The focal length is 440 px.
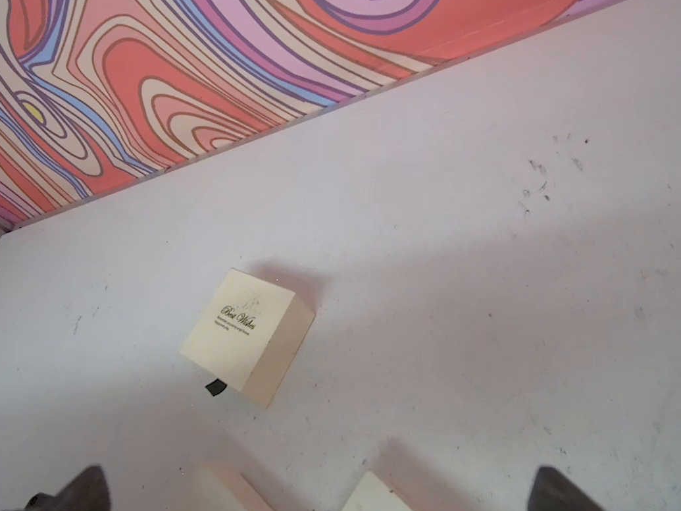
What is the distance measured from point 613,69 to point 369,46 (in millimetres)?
234

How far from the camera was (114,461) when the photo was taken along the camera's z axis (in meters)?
0.377

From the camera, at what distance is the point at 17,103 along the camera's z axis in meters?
0.573

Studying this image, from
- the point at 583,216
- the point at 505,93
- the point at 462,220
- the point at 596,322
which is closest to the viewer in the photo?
the point at 596,322

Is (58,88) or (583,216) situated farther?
(58,88)

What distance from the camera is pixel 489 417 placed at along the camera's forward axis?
0.276m

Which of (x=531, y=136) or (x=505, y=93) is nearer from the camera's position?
(x=531, y=136)

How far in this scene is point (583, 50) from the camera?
39.9 cm

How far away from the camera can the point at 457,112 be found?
42.5 cm

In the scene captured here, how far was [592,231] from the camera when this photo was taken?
310 millimetres

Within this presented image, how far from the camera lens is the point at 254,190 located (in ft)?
1.630

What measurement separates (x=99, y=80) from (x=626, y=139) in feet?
1.868

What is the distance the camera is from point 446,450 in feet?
0.906

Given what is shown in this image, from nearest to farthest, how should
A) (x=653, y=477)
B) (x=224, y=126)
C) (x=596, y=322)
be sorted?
1. (x=653, y=477)
2. (x=596, y=322)
3. (x=224, y=126)

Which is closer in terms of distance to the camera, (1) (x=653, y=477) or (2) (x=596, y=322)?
(1) (x=653, y=477)

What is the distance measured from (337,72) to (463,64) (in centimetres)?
14.1

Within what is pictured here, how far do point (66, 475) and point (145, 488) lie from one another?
0.329 feet

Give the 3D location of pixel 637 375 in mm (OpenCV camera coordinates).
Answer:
(164, 61, 256)

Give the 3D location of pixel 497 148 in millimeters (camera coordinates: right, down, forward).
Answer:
(133, -86, 383)

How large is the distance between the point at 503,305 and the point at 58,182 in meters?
0.687

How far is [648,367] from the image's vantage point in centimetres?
25.6

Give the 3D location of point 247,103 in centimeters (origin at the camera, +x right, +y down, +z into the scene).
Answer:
(-11.9, -18.0, 54.7)

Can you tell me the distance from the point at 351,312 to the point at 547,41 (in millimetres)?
306
